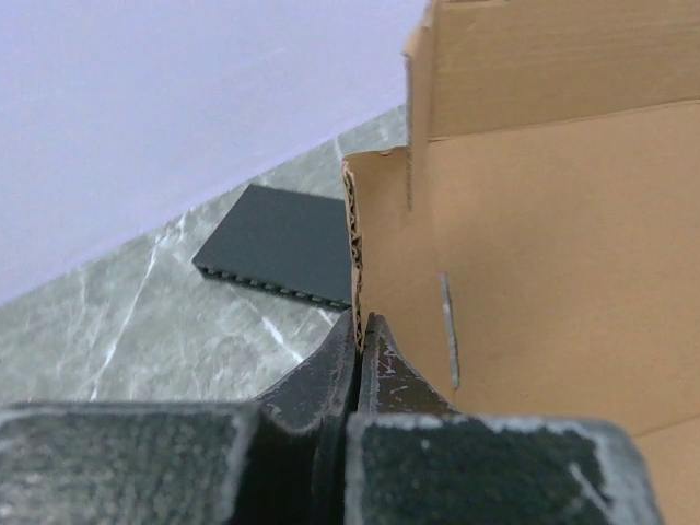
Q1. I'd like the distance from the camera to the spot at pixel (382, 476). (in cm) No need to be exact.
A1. 3 cm.

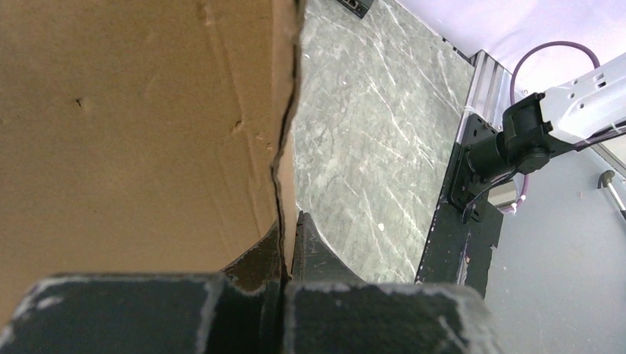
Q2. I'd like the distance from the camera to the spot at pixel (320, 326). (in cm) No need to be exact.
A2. 3 cm.

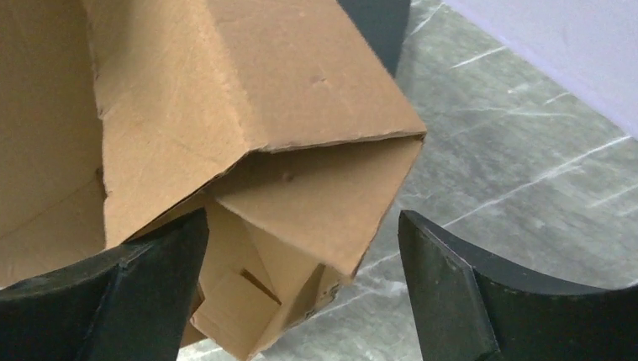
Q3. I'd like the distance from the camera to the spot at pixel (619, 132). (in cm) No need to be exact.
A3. 36 cm.

